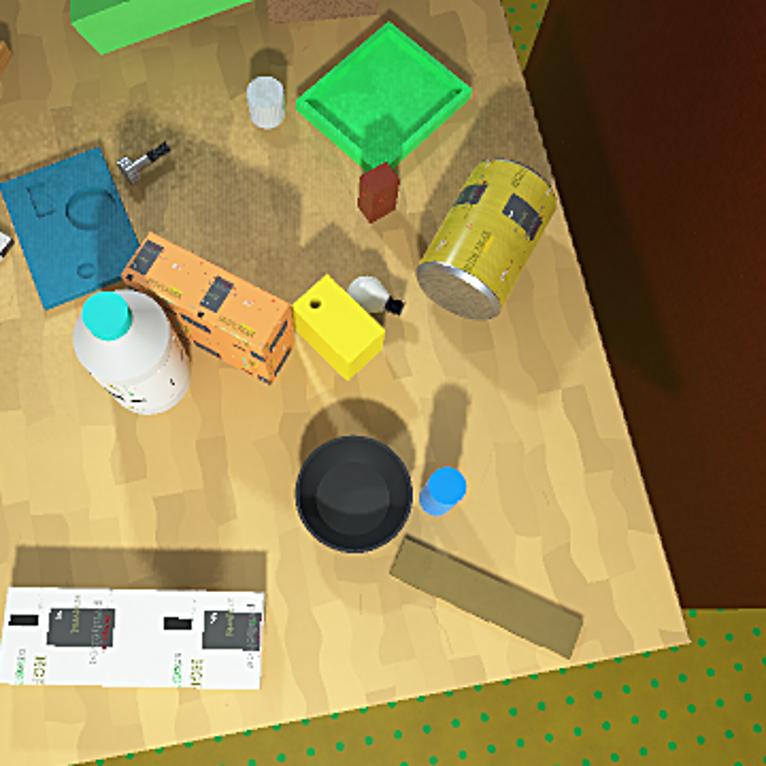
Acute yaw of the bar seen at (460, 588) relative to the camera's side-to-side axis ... 24 degrees
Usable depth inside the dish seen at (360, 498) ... 2.6 centimetres
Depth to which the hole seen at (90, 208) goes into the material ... 0.7 centimetres
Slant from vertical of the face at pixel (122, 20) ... 0 degrees
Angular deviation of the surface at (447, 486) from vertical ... 90 degrees
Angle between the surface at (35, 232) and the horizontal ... 0 degrees
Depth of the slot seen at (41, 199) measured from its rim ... 0.3 centimetres
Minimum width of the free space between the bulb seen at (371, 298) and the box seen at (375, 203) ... 5.6 centimetres
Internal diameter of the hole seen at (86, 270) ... 1.5 centimetres
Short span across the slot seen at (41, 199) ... 1.5 centimetres
